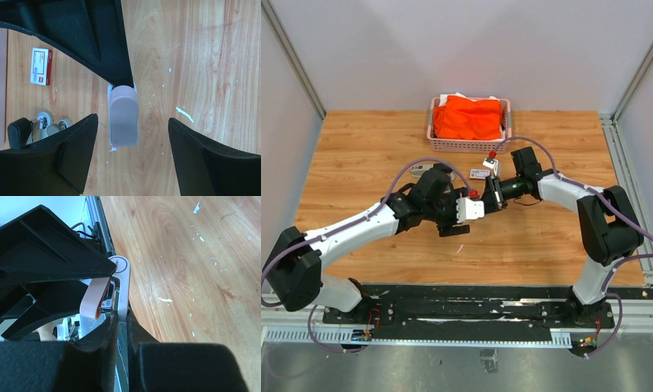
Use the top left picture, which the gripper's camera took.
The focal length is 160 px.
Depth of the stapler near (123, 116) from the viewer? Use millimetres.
Roughly 121 millimetres.
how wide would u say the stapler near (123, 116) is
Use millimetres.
I'd estimate 22 millimetres.
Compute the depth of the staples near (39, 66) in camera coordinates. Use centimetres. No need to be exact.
Approximately 30 centimetres.
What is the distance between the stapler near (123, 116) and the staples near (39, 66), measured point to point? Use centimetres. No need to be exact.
I get 26 centimetres.
